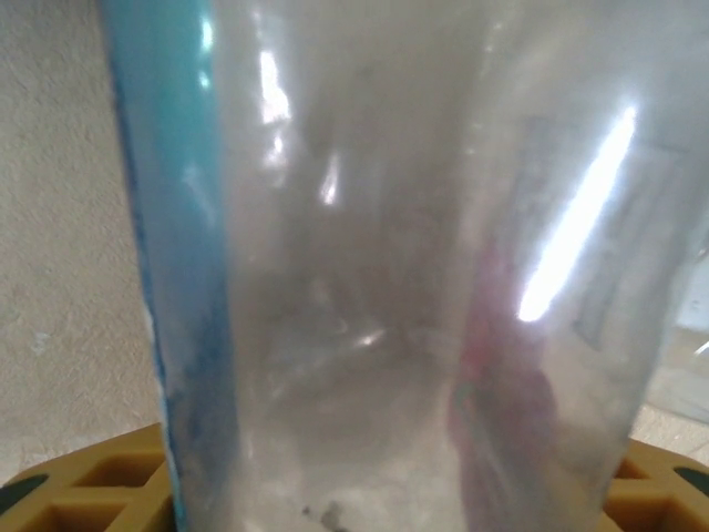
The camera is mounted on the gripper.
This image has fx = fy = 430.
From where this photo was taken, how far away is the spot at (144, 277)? around 8.2 cm
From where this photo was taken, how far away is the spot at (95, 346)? around 8.9 cm
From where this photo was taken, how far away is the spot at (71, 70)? around 6.9 cm
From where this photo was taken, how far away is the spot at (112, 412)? around 9.6 cm
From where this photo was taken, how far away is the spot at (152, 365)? around 9.1 cm
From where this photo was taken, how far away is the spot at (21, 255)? around 8.0 cm
